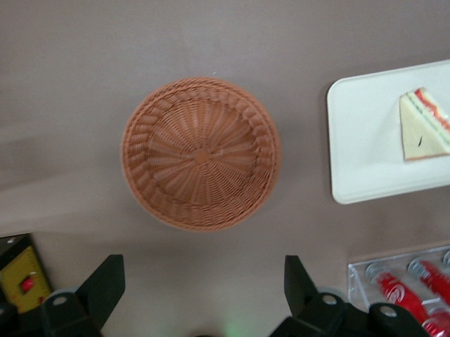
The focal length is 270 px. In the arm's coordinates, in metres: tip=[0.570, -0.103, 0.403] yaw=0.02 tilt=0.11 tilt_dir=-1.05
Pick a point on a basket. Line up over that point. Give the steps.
Basket: at (202, 153)
Where the gripper would land: (208, 147)
Offset right in the image ≈ -0.012 m
Offset up in the image ≈ -0.012 m
Image right, in the arm's axes = (cos(yaw), sin(yaw)) = (cos(0.02), sin(0.02)) = (1.000, 0.020)
Image up, in the arm's axes = (-sin(yaw), cos(yaw)) = (-0.020, 1.000)
Move = offset right × image right + offset up × image up = -0.012 × (1.000, 0.020) + (-0.012) × (-0.020, 1.000) = (-0.012, -0.012) m
Target = tip + move = (0.570, -0.103) + (-0.012, -0.012) = (0.558, -0.115) m
Distance to move = √((-0.012)² + (-0.012)²) = 0.017 m
Lined up to begin with (within 0.02 m)? 0.017 < 0.02, so yes
